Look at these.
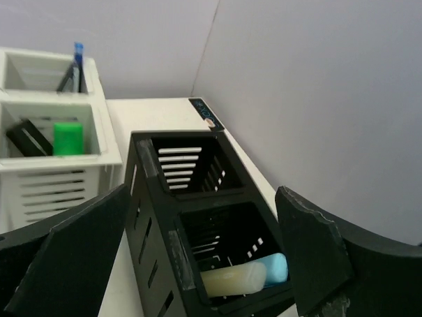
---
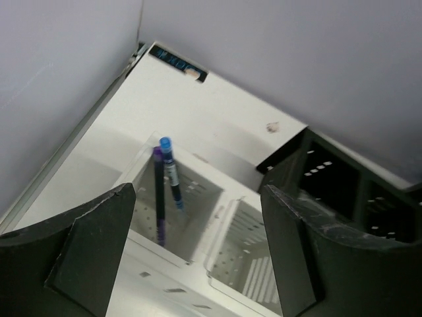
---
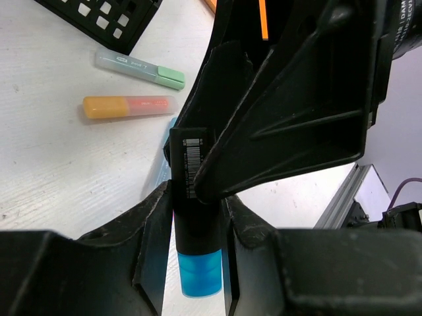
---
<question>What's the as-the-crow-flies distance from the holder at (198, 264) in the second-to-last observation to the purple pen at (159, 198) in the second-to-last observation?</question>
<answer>8 cm</answer>
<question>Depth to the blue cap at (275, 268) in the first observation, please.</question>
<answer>20 cm</answer>
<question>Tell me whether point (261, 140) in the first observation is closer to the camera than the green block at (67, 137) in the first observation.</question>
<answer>no</answer>
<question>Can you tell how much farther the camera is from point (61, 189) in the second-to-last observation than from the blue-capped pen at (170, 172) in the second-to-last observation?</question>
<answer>7 cm</answer>
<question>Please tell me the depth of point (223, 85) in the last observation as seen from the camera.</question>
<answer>14 cm</answer>
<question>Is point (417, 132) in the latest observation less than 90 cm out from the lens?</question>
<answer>yes</answer>
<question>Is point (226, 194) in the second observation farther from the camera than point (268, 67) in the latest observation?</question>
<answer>yes</answer>
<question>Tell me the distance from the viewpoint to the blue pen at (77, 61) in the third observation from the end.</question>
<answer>32 cm</answer>
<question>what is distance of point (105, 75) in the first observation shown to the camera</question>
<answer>51 cm</answer>
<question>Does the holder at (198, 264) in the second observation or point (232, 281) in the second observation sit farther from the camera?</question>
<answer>point (232, 281) in the second observation</answer>
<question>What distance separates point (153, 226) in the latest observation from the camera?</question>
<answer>10 cm</answer>
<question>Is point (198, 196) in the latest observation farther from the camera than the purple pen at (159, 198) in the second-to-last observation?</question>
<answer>no</answer>
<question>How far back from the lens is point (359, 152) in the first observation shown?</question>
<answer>36 cm</answer>
